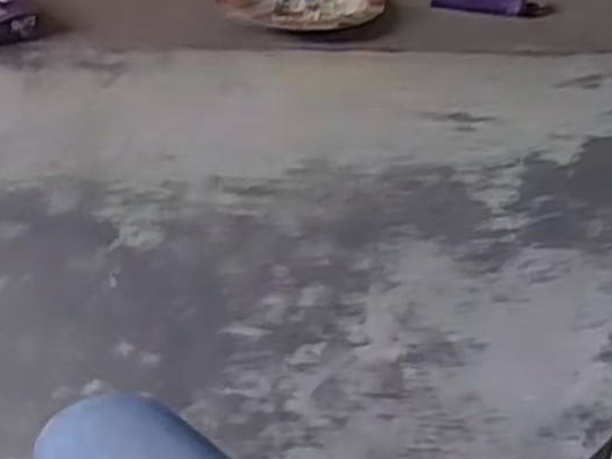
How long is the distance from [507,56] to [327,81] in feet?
0.41

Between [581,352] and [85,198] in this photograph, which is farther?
[581,352]

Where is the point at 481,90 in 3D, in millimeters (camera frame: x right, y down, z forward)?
(119, -96, 646)

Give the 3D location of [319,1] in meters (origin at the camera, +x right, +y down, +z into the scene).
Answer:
(0.008, -0.163, 0.658)

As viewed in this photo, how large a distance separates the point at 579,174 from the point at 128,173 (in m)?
0.33

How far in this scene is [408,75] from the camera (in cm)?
63.0

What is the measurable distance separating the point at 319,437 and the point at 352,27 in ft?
1.30

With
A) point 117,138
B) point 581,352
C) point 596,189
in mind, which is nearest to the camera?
point 117,138

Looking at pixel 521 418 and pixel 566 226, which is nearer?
pixel 566 226

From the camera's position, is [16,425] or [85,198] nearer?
[85,198]

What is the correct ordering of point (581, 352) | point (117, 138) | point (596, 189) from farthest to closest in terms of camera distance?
point (581, 352) > point (596, 189) > point (117, 138)

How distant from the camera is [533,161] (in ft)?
2.26

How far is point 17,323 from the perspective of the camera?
0.70m

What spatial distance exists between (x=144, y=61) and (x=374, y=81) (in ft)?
0.52

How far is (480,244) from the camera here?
0.73m

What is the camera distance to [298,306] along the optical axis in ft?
2.42

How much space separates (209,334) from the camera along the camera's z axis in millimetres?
745

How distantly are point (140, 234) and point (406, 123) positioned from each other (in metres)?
0.21

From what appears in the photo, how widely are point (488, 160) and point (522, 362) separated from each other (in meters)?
0.22

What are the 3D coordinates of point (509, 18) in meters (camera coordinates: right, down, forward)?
(0.140, -0.148, 0.664)

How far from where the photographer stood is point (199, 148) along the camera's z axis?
63.3cm

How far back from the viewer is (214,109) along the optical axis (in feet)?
2.01

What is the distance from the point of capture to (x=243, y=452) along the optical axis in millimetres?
839
